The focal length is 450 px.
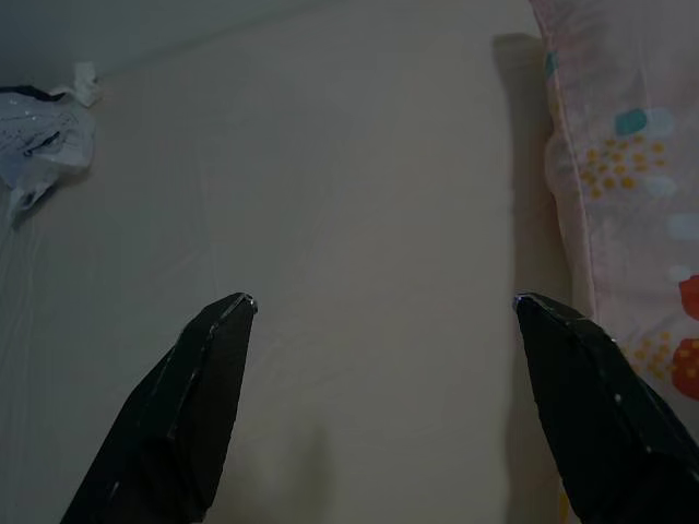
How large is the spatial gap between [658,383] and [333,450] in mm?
243

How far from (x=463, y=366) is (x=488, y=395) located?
0.03m

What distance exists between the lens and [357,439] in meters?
0.37

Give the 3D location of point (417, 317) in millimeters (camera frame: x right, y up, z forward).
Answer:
(61, -53, 421)

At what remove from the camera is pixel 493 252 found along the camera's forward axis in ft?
1.45

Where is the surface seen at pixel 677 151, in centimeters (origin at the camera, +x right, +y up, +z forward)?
(22.3, 7.5, 30.4)

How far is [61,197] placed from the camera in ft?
2.15

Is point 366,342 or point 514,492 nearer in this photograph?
point 514,492

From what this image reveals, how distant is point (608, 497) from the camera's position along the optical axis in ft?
0.23

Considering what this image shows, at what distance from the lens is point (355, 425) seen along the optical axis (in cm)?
37.9

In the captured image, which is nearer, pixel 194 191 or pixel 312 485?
pixel 312 485

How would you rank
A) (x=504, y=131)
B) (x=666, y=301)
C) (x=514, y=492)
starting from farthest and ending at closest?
1. (x=504, y=131)
2. (x=514, y=492)
3. (x=666, y=301)

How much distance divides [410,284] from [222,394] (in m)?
0.36

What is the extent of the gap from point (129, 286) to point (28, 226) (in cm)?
23.7

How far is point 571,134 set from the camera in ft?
1.21

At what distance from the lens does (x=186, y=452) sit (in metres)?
0.07

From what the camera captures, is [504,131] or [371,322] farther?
[504,131]

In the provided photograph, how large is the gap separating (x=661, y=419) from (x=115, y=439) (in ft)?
0.27

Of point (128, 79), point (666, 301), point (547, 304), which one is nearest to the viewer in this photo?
point (547, 304)

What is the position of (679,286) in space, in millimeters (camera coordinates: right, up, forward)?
(193, -15, 261)

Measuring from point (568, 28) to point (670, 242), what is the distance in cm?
26.7

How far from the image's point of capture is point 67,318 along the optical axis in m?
0.53

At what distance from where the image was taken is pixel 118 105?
2.464 ft
